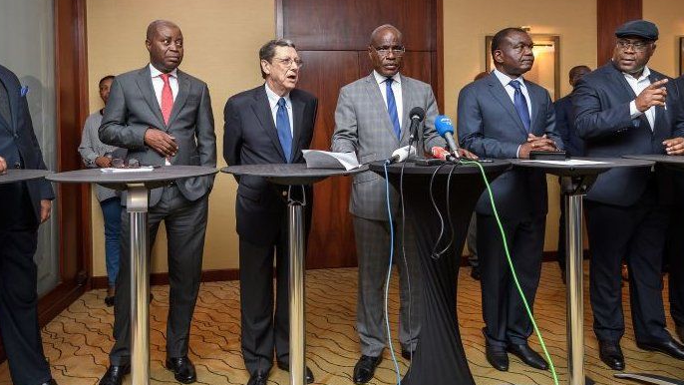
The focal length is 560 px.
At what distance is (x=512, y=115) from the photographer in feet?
9.23

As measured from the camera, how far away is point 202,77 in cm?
484

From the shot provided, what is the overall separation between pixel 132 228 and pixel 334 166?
748mm

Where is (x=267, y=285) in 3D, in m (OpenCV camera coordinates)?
(-0.35, 0.44, 2.73)

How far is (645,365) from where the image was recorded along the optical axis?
2860 mm

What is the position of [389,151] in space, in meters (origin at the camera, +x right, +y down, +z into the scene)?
(0.24, -0.21, 2.76)

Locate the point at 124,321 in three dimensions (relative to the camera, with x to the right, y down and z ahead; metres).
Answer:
(-1.03, 0.61, 2.76)

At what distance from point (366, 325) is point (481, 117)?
1213 mm

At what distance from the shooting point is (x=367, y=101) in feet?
9.12

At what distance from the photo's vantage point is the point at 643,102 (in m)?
2.41

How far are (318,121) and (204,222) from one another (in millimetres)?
2438

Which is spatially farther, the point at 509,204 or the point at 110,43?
the point at 110,43

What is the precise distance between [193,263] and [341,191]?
98.8 inches

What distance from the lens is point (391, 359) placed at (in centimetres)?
303

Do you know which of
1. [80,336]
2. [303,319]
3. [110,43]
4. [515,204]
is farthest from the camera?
[110,43]

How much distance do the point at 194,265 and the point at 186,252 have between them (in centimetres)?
8

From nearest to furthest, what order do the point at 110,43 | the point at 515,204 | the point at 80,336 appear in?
1. the point at 515,204
2. the point at 80,336
3. the point at 110,43

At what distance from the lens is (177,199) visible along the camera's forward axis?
274cm

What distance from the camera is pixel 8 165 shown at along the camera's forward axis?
244 centimetres

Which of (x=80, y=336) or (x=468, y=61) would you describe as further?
(x=468, y=61)

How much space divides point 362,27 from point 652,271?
3219mm

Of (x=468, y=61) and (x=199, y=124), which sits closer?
(x=199, y=124)

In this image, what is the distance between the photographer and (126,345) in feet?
9.12
